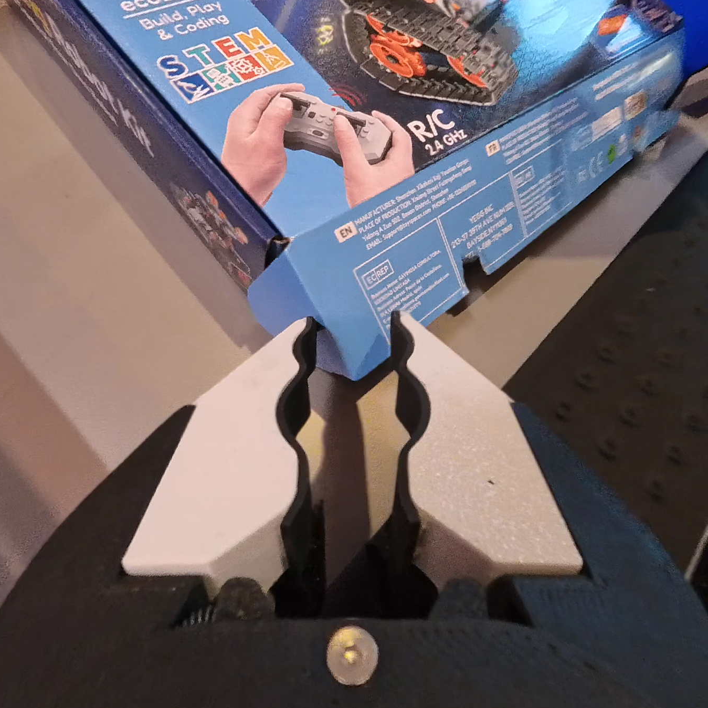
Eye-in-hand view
Relative to the camera, the spot at pixel (114, 370) sits at a depth of 0.171 m.
The spot at pixel (190, 383) appears at a camera distance of 0.176 m.
Relative to the camera, the spot at pixel (43, 48) sits at a depth of 0.221 m.
The depth of the spot at pixel (59, 578) is 0.060 m.
Taking depth into account, the spot at pixel (564, 283) and the spot at pixel (113, 648) are 0.256 m apart.
